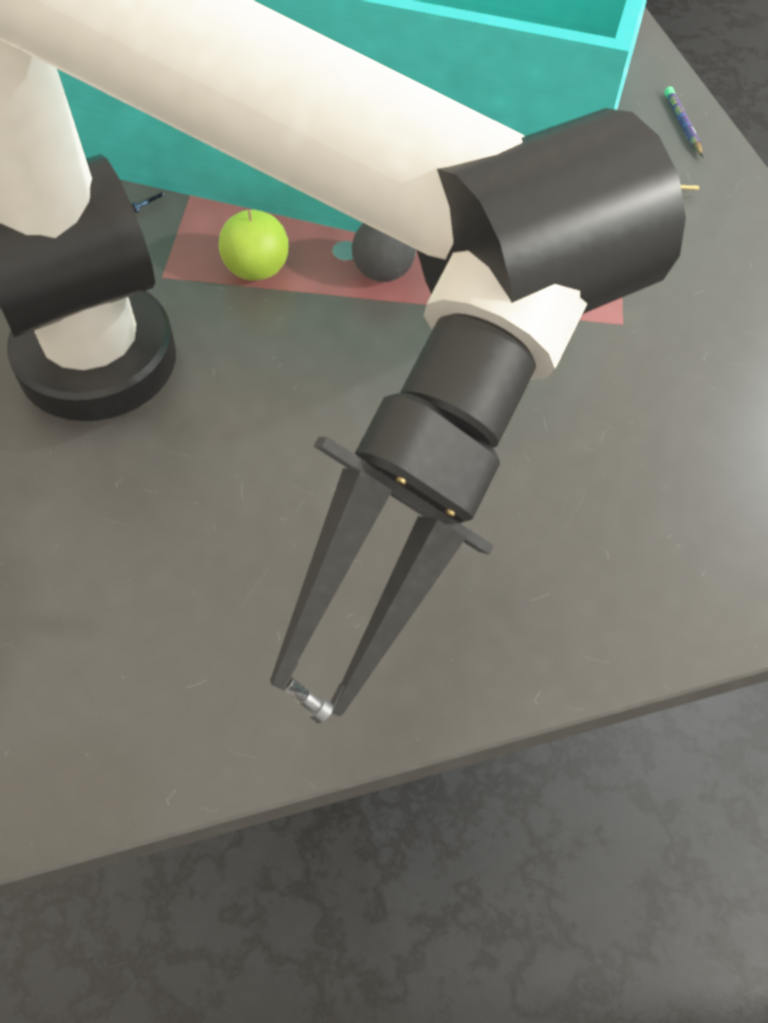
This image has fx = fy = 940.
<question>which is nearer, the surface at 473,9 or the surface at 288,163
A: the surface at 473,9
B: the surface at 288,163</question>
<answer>B: the surface at 288,163</answer>
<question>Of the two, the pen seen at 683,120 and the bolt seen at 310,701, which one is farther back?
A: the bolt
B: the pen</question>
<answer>B: the pen</answer>
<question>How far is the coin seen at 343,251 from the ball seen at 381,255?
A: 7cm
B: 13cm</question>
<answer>A: 7cm</answer>
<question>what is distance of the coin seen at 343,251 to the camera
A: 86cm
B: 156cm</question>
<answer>A: 86cm</answer>
